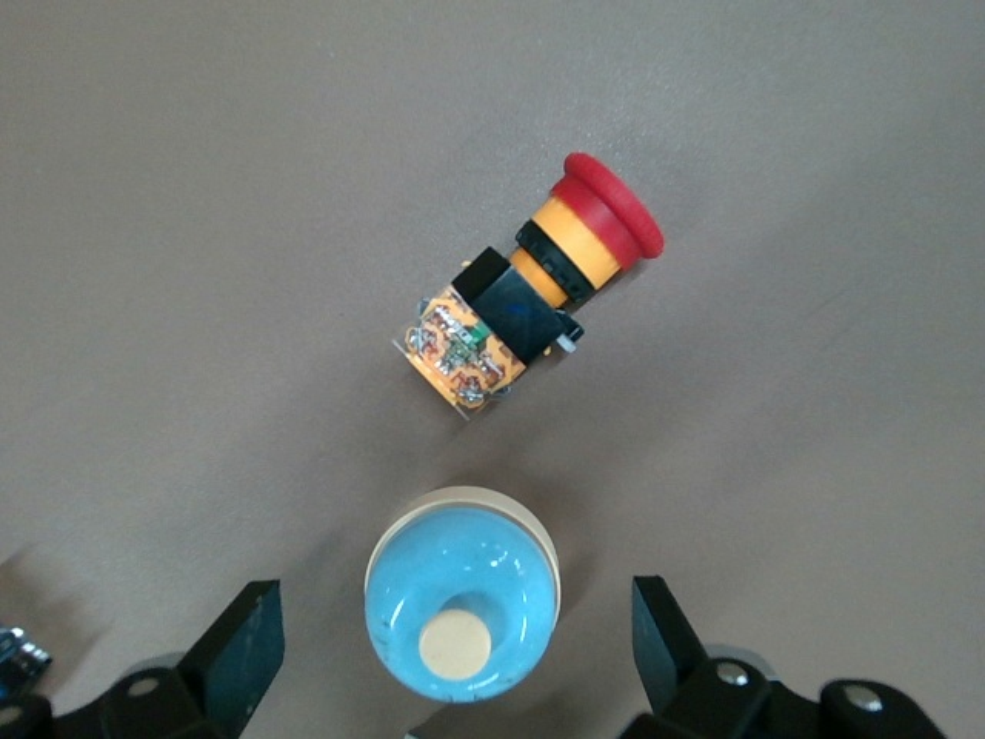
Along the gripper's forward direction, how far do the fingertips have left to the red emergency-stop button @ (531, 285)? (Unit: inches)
0.5 in
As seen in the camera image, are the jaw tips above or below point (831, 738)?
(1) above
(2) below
(1) above
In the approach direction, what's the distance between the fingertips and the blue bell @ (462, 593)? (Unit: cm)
0.6 cm
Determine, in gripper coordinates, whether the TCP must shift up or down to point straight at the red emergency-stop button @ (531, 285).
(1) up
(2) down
(1) up
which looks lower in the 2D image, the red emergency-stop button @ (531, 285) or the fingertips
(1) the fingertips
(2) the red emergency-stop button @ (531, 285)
(1) the fingertips
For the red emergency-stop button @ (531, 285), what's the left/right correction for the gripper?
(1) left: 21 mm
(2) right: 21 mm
(2) right: 21 mm
